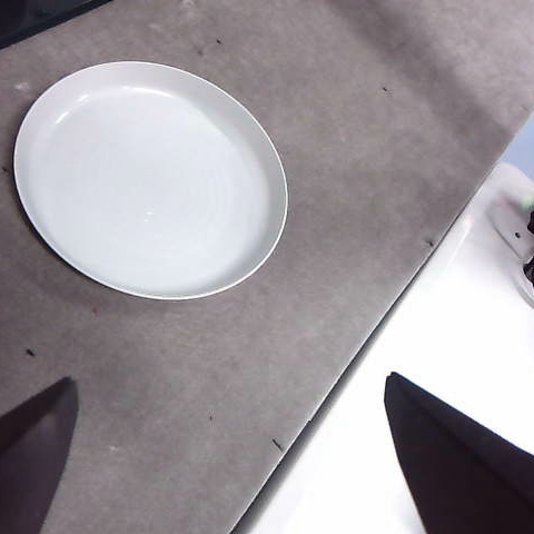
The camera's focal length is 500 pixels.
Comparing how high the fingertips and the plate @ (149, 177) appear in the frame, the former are lower.
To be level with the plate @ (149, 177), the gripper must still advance 25.2 centimeters.
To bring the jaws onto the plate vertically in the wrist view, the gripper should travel 0.6 centimeters up.
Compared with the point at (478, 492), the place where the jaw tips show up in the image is higher.
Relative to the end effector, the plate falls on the left.
